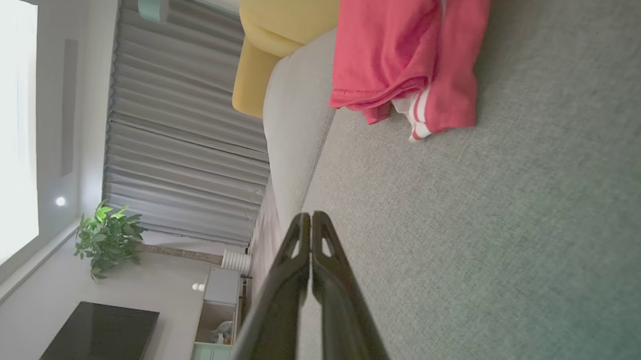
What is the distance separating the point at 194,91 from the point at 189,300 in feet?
7.976

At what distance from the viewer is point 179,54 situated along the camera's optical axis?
10.802 ft

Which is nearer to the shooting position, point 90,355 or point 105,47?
point 90,355

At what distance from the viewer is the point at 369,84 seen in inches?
8.22

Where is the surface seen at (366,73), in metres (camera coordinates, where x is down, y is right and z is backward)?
(-0.075, 0.033, -0.209)

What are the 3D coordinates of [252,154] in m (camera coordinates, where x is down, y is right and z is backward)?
(-0.341, -0.917, -3.854)

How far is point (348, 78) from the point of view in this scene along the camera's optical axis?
0.232 meters

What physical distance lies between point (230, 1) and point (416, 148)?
10.347ft

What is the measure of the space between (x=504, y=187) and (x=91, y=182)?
4433 mm

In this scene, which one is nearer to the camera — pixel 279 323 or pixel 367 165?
pixel 279 323

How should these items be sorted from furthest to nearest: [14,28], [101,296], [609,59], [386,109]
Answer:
[101,296] → [14,28] → [386,109] → [609,59]

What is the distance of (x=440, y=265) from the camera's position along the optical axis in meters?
0.159

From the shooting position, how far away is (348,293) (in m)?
0.068

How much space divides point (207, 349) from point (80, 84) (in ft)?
10.285

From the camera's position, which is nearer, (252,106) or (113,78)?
(252,106)

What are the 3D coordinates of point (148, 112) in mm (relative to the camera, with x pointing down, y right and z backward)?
(-824, -2087, -3417)

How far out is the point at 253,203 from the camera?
13.407ft

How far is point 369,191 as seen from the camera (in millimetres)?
244

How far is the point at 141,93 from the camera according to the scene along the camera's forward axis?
333.7 centimetres

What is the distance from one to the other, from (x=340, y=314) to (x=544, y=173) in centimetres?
11.5

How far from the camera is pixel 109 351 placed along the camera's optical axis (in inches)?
83.28

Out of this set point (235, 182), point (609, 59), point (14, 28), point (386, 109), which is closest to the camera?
point (609, 59)

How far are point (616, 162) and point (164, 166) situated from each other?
13.653 ft
